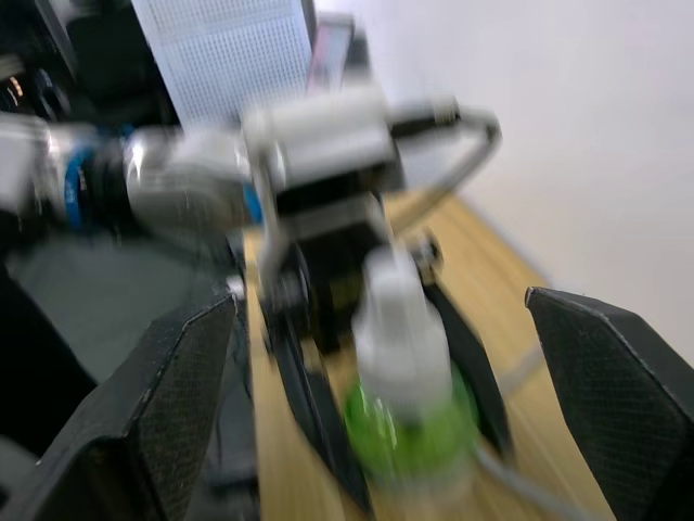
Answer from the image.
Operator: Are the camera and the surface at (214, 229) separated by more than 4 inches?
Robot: yes
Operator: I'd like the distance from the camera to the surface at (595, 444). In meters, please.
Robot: 0.076 meters
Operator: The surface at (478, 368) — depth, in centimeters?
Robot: 15.1 centimeters
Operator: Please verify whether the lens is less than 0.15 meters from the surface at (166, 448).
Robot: yes
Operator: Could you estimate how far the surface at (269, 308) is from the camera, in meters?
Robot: 0.165 meters
